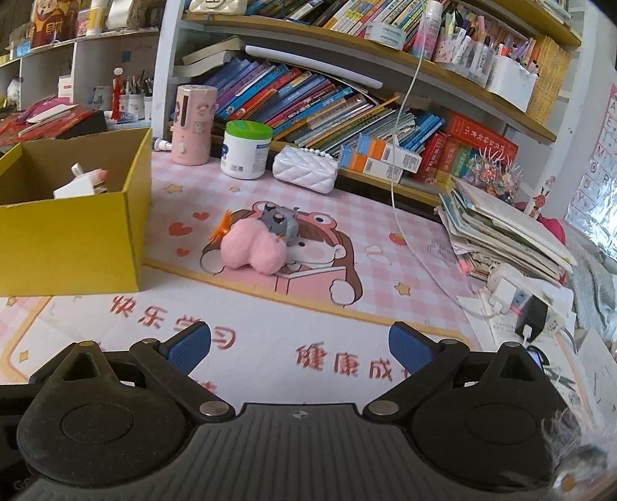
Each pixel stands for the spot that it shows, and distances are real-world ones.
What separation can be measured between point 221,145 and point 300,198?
0.247m

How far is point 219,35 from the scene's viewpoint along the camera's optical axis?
55.6 cm

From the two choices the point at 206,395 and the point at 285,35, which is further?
the point at 285,35

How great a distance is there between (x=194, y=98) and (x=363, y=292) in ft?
1.478

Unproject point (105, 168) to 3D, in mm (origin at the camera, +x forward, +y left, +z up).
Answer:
(350, 291, 133)

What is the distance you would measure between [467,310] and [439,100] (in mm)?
583

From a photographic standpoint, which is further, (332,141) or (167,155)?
(332,141)

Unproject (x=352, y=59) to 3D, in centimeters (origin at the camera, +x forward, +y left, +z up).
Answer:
(55.0, -12.7, 46.0)

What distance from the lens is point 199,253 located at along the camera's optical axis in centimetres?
34.5

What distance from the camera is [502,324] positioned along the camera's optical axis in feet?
1.153

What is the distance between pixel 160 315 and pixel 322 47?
2.091 feet

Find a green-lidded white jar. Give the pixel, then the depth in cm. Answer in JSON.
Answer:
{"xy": [247, 148], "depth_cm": 49.4}

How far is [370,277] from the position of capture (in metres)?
0.387

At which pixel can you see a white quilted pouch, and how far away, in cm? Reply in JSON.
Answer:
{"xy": [307, 172], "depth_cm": 52.5}

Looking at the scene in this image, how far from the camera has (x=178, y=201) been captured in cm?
42.8

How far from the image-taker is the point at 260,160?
523 millimetres

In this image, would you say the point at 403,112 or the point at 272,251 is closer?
the point at 272,251

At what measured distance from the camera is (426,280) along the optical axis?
411 mm

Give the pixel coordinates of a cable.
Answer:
(395, 209)

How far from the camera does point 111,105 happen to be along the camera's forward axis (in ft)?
2.349

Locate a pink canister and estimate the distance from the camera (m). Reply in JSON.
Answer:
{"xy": [193, 123], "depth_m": 0.488}
